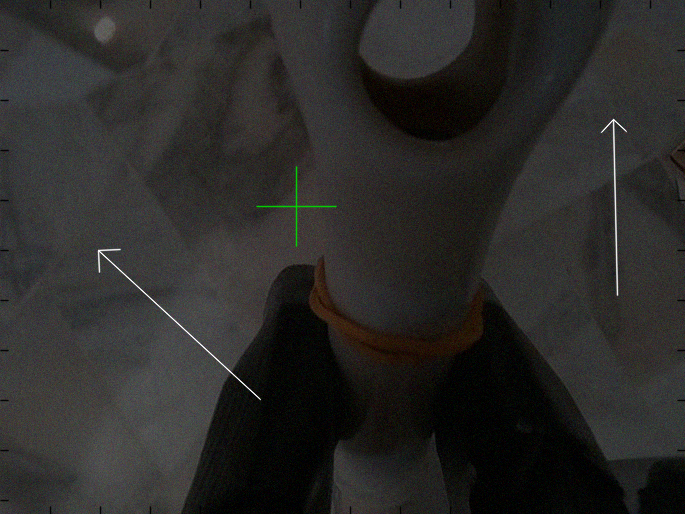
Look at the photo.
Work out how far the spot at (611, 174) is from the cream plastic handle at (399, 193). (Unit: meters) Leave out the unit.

0.836

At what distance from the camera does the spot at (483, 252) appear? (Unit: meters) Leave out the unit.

0.062

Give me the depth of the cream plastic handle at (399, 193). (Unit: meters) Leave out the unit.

0.055

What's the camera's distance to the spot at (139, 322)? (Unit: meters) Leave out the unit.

0.642

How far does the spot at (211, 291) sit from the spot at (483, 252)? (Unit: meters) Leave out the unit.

0.636

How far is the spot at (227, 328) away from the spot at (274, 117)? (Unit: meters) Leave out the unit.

0.338

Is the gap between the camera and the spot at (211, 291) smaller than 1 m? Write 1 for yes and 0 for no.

1

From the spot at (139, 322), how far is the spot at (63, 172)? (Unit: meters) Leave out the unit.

0.257

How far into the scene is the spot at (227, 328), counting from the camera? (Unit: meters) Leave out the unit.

0.651

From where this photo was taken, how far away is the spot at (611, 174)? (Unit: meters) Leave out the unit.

0.747

